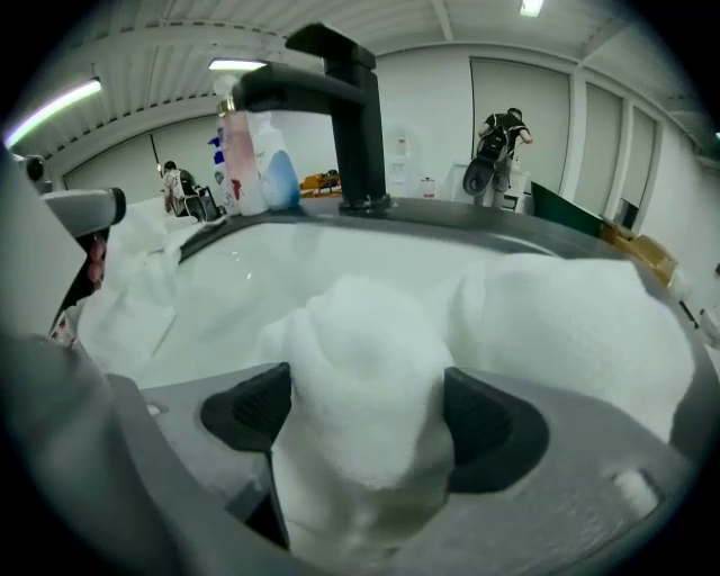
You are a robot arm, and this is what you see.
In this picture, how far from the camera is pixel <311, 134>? roughly 294cm
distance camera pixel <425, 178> roughly 255cm
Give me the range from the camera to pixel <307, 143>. roughly 310cm
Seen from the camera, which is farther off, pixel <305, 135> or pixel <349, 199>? pixel <305, 135>
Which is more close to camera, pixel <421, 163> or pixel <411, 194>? pixel <421, 163>
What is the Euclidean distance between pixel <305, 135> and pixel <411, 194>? roughly 272cm
